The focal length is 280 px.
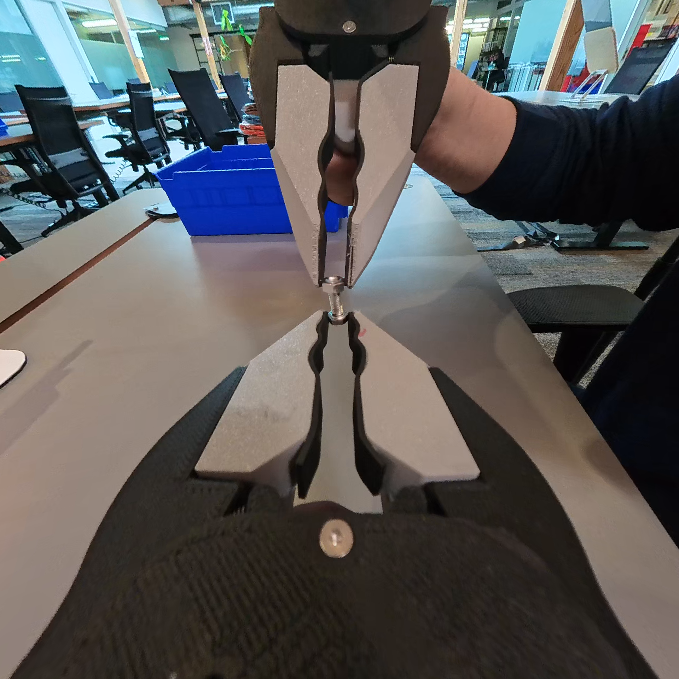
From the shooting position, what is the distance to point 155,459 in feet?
0.219

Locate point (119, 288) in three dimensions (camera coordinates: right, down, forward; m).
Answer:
(-0.300, -0.070, 0.387)

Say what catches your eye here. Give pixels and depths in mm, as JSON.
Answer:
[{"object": "grey worktop", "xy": [184, 294], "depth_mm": 369}, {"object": "silver nut", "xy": [337, 318], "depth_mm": 138}]

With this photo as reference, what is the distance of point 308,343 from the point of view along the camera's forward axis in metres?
0.107

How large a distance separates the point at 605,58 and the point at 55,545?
299.6 centimetres

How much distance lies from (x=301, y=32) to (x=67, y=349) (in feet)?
1.155

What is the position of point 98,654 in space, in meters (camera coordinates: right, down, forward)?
(-0.032, 0.042, 0.038)

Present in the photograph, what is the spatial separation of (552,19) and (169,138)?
5.632m

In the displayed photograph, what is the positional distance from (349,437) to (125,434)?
0.175 meters

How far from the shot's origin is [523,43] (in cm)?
452.2

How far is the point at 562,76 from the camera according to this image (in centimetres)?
311.9

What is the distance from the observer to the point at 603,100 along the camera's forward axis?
180.3 centimetres

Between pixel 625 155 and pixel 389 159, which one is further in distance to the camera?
pixel 625 155

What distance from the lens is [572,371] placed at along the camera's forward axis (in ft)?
1.635

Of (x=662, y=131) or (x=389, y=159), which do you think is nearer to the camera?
(x=389, y=159)

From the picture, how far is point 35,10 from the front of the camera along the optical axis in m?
4.764

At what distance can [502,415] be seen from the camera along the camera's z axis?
0.219 m

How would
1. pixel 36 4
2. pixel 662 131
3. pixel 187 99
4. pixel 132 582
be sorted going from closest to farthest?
pixel 132 582 → pixel 662 131 → pixel 187 99 → pixel 36 4
